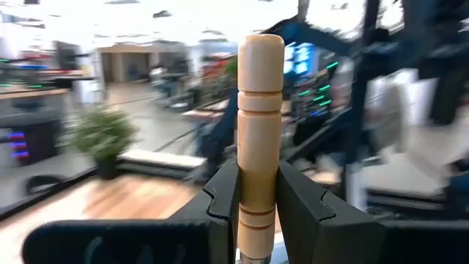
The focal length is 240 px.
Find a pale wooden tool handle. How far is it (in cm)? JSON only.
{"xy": [261, 50], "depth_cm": 8.8}
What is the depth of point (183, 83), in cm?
499.0
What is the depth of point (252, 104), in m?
0.09
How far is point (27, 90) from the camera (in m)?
3.01
